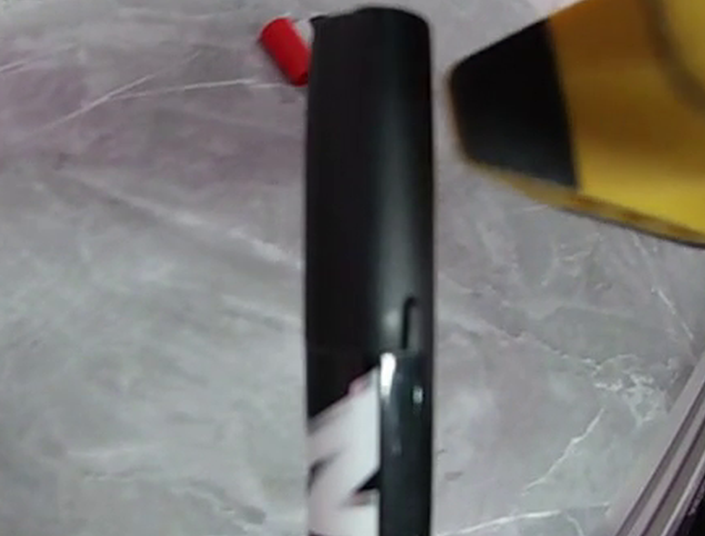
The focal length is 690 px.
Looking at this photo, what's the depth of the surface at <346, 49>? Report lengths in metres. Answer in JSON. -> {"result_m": 0.070}
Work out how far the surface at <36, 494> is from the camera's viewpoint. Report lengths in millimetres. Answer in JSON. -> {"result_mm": 192}
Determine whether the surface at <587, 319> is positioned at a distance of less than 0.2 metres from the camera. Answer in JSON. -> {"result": false}
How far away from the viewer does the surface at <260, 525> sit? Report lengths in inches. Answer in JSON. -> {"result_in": 9.1}
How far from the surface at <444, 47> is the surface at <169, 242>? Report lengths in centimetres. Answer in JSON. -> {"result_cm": 28.1}
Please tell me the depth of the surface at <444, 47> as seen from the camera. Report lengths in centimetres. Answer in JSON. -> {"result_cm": 46.3}
